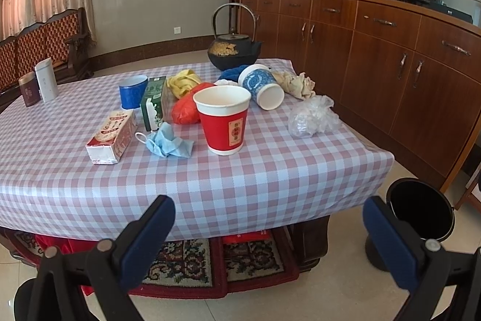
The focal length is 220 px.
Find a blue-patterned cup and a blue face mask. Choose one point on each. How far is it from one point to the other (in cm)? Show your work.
Blue-patterned cup: pixel (259, 82), depth ≈ 40.9 cm
Blue face mask: pixel (162, 143), depth ≈ 27.7 cm
Offset across the image ≈ 16.7 cm
Depth offset = 40.9 − 27.7 = 13.2 cm
Distance = √(offset across the image² + depth offset²) = √(16.7² + 13.2²) = 21.3 cm
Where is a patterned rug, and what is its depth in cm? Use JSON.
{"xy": [196, 267], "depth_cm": 46.3}
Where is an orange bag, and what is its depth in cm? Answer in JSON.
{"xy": [184, 112], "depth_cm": 34.5}
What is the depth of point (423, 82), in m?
0.794
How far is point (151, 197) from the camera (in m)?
0.253
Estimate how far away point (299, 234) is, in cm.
48.4
